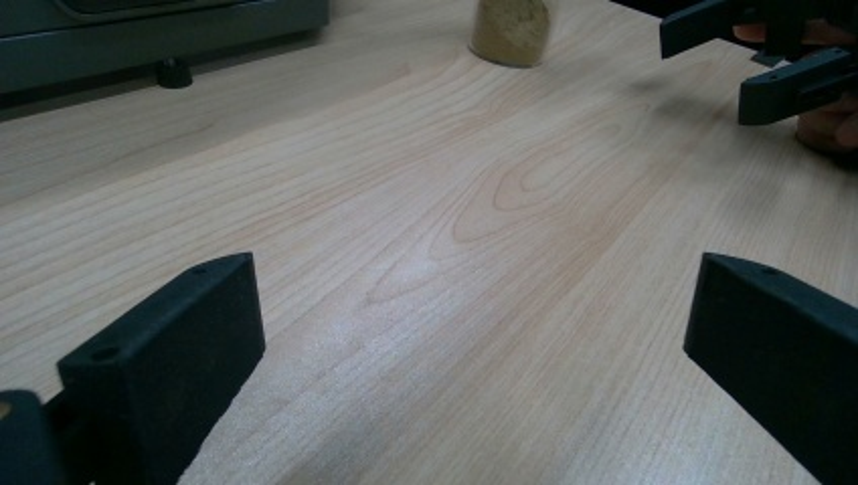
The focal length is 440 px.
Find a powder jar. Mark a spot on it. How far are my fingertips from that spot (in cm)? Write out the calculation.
Where the fingertips would meet: pixel (466, 272), depth ≈ 11.4 cm
Powder jar: pixel (512, 31), depth ≈ 42.4 cm
Forward = object depth − fingertip depth = 42.4 − 11.4 = 31.0 cm
Right of the fingertips ≈ 7.2 cm
Down from the fingertips ≈ -21.3 cm
Distance = √(forward² + right² + down²) = √(31.0² + 7.2² + (-21.3)²) = 38.3 cm
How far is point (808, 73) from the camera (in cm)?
30.2
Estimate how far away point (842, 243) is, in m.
0.301
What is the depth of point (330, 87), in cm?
35.6
